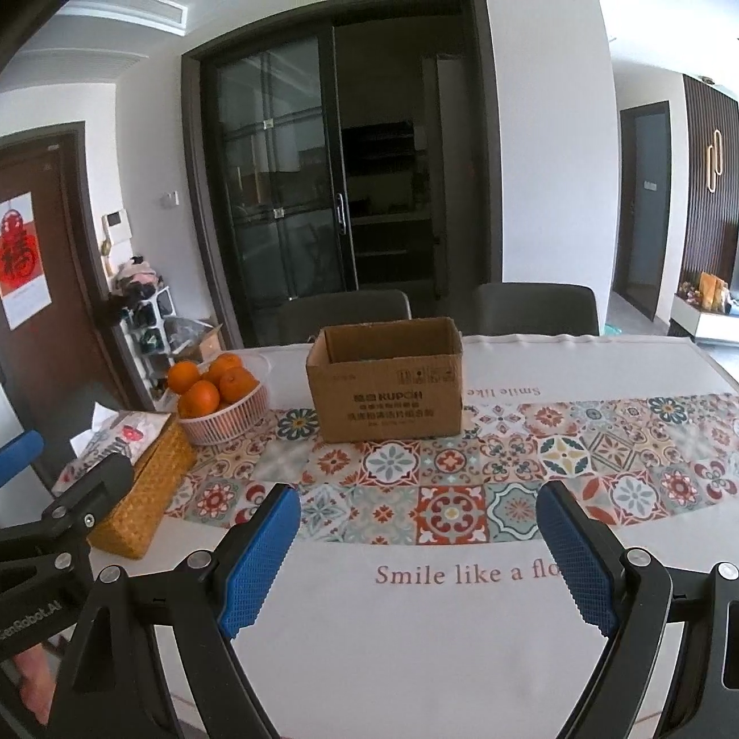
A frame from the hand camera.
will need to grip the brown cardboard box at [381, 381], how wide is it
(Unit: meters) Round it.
I'd estimate 0.23 meters.
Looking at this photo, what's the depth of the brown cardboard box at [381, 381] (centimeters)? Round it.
51 centimeters, roughly.
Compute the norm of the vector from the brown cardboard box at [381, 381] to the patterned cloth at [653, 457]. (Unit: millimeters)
Around 469 millimeters.
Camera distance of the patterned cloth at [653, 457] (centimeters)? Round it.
The camera is 49 centimeters from the patterned cloth at [653, 457].
